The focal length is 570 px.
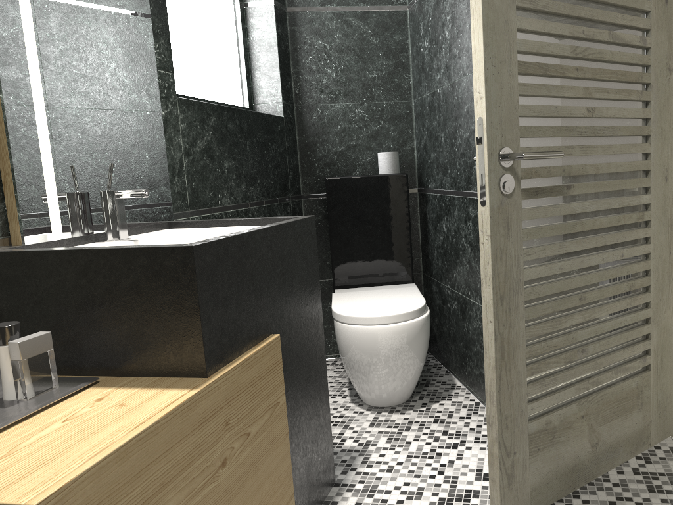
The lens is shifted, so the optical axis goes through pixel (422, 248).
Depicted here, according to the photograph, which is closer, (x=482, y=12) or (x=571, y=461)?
(x=482, y=12)

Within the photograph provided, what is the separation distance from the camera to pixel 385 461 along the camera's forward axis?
240 centimetres

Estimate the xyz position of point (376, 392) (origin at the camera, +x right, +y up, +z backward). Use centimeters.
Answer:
(-23, -71, -285)

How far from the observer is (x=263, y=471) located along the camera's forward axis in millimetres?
1610

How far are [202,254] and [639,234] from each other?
63.6 inches

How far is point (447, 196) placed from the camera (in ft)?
10.3

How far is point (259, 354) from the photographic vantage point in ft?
5.26

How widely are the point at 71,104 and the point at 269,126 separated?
148cm

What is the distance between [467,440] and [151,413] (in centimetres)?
163

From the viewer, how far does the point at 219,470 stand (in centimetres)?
138

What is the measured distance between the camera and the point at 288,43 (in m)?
3.46

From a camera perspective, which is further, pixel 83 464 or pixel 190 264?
pixel 190 264

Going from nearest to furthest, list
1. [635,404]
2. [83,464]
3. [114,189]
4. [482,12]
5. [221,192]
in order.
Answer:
[83,464] < [482,12] < [114,189] < [635,404] < [221,192]

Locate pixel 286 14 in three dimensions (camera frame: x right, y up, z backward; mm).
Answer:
(-817, 1400, -3445)

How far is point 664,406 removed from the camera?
2.44 m

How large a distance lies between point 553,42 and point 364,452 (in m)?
1.81

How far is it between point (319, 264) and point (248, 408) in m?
2.17

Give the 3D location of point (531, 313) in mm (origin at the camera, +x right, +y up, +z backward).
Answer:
(359, -215, -1895)

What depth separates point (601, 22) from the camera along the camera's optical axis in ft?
6.60

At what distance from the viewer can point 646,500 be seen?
2035 mm

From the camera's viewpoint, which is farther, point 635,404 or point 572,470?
point 635,404

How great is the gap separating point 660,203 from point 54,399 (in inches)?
83.1

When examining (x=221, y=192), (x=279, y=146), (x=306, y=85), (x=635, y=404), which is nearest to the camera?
(x=635, y=404)
